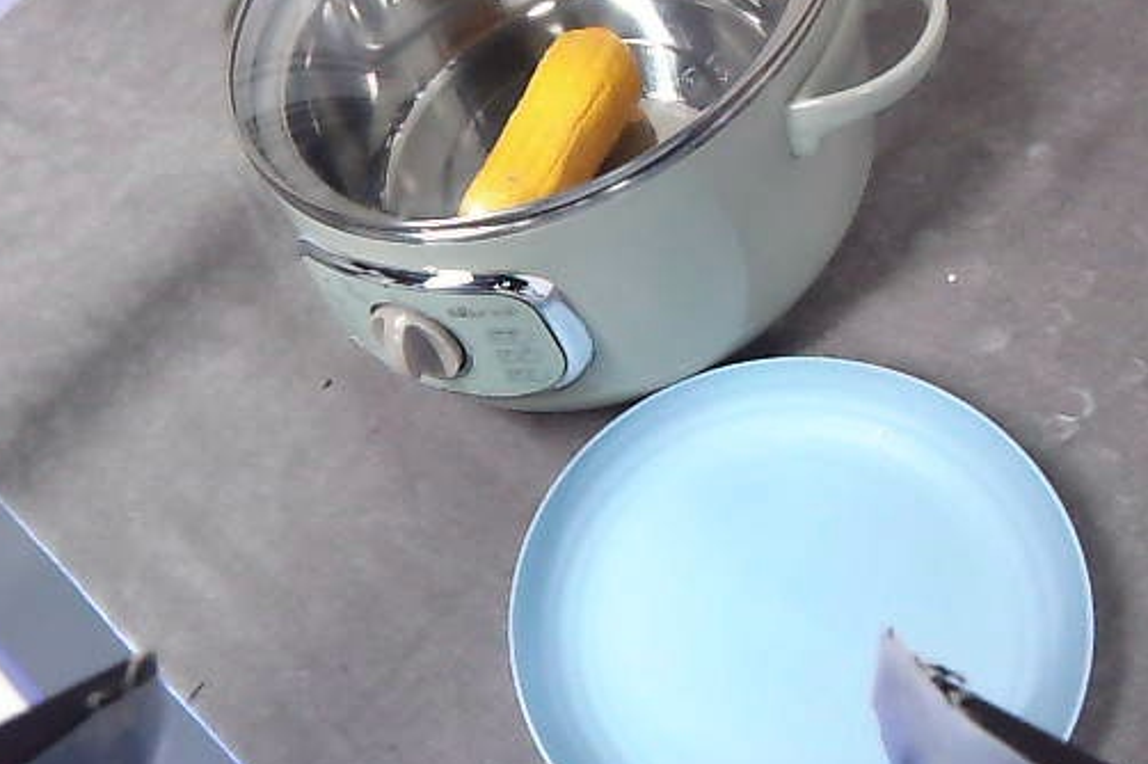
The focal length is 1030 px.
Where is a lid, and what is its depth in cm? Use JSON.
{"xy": [378, 74], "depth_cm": 46.7}
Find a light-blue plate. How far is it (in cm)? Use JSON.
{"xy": [778, 508], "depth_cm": 40.3}
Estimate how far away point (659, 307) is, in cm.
37.8
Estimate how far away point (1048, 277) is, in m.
0.418
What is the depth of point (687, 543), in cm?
40.8
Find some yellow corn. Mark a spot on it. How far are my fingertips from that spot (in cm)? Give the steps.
Where the fingertips would meet: at (529, 680), depth ~ 13.4 cm
Yellow corn: at (582, 97), depth ~ 41.2 cm
Ahead = object depth - fingertip depth = 41.2 - 13.4 = 27.8 cm
Right of the fingertips ~ 2.1 cm
Down from the fingertips ~ -17.9 cm
Distance = sqrt(ahead**2 + right**2 + down**2) = sqrt(27.8**2 + 2.1**2 + (-17.9)**2) = 33.1 cm
